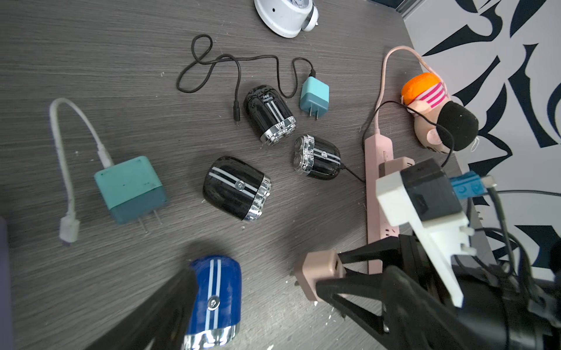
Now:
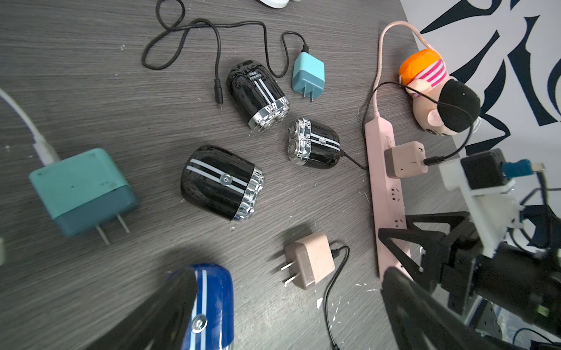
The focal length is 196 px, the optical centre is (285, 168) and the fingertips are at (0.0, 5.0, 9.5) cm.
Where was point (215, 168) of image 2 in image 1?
[231, 175]
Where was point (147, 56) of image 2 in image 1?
[181, 81]
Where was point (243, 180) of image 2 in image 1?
[254, 186]
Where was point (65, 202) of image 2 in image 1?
[118, 196]
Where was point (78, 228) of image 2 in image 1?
[126, 218]
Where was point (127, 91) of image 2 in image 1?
[164, 109]
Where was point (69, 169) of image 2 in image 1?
[122, 171]
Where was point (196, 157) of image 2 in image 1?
[216, 166]
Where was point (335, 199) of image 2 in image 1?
[335, 208]
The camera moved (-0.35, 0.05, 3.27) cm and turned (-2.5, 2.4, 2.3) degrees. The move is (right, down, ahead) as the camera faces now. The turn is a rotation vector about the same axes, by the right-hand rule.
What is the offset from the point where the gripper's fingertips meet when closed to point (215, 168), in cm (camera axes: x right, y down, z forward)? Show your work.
Same point in image 1: (231, 175)
Lens distortion: small
Corrected for the turn = (231, 175) rotated by (2.5, -2.4, -2.3) degrees = (222, 169)
Parallax in x = 222 - 215 = 7 px, too small to triangulate
Estimated depth ~ 16.9 cm
Right of the camera = (x - centre x) * depth / focal length = (215 - 285) * 16.9 / 196 = -6.0 cm
Down from the camera = (y - centre y) * depth / focal length = (168 - 168) * 16.9 / 196 = 0.0 cm
From the fingertips = (right, down, depth) - fingertips = (-6.0, 0.0, 16.9) - (0.0, 5.0, 9.5) = (-6.0, -5.0, 7.4) cm
Would closing now pinch that exact spot? no
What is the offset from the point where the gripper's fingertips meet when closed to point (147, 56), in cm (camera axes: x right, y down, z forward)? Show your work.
Same point in image 1: (181, 81)
Lens distortion: small
Corrected for the turn = (181, 81) rotated by (2.5, -2.4, -2.3) degrees = (164, 73)
Parallax in x = 164 - 147 = 17 px
Pixels from centre = 164 - 285 = -121 px
Depth = (focal length * move right - pixels from centre * move ahead) / parallax = (196 * (-0.35) - (-121) * 3.27) / 17 = (-68.6 - (-395.67)) / 17 = 327.07 / 17 = 19.2 cm
Right of the camera ~ -13.5 cm
Down from the camera ~ -10.3 cm
From the fingertips = (right, down, depth) - fingertips = (-13.5, -10.3, 19.2) - (0.0, 5.0, 9.5) = (-13.5, -15.3, 9.7) cm
Would closing now pinch that exact spot? no
